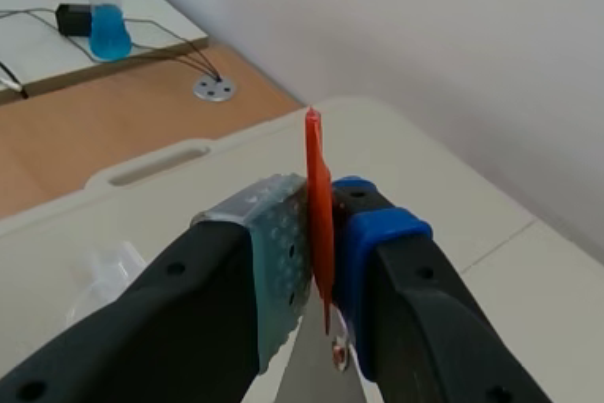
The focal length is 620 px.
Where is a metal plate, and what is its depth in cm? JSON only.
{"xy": [214, 90], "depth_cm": 107.4}
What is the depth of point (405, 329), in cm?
8.3
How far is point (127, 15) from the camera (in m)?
1.20
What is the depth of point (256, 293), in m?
0.10
